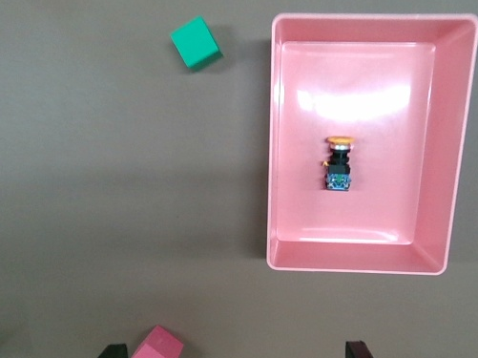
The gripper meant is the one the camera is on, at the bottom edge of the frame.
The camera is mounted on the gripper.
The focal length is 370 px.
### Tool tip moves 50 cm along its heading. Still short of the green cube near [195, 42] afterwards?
No.

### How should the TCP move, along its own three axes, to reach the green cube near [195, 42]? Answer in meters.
Left 0.07 m, then up 0.25 m, then forward 0.36 m.

